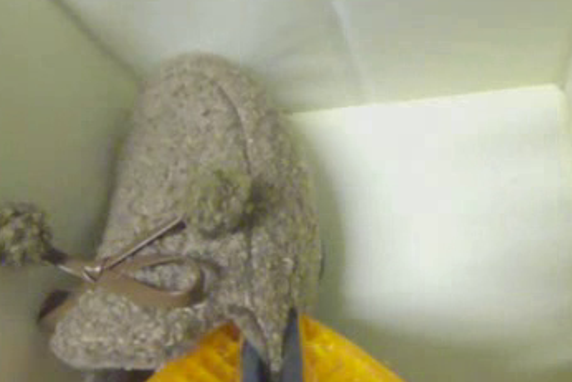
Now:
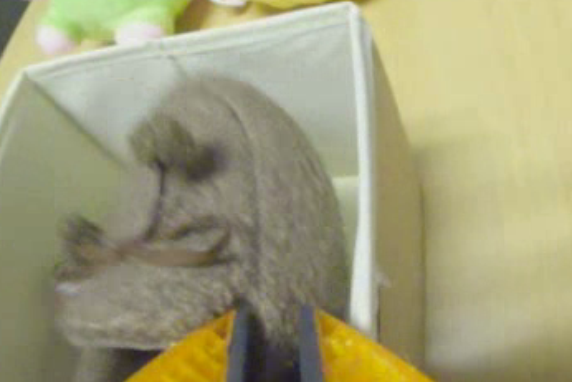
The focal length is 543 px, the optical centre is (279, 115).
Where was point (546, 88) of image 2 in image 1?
out of view
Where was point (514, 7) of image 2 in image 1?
out of view
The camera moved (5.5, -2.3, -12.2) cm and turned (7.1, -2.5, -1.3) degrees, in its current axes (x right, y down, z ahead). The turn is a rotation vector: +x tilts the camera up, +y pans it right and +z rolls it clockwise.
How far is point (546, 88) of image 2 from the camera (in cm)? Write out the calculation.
In image 1: out of view, so can't triangulate
Depth by eye ≈ 36.3 cm
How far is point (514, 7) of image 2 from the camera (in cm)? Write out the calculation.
In image 1: out of view, so can't triangulate
Depth by eye ≈ 41.2 cm
